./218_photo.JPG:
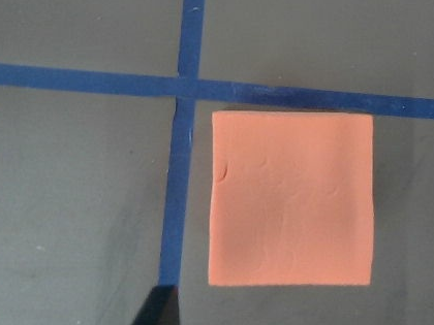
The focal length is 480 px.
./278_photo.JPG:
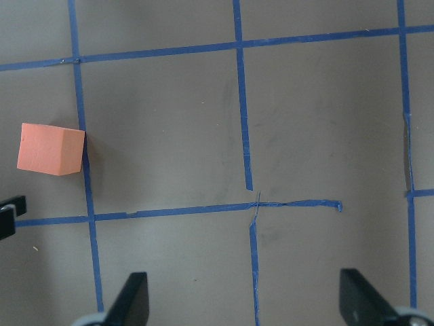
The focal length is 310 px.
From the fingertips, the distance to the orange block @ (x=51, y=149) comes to 349 mm.
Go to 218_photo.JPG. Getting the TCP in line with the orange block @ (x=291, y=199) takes 10 mm left and 30 mm up.
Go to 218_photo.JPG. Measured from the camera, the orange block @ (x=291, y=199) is 168 mm away.
